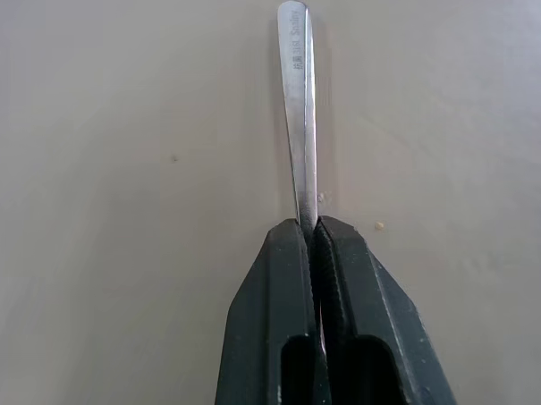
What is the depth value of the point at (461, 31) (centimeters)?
12.0

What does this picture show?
A dark two-jawed gripper is closed around a slim, shiny silver metal utensil or tool with small markings near its far end, above a plain pale surface.

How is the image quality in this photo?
The photo is somewhat soft and grainy, with muted lighting.

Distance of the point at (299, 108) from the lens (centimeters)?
11.1

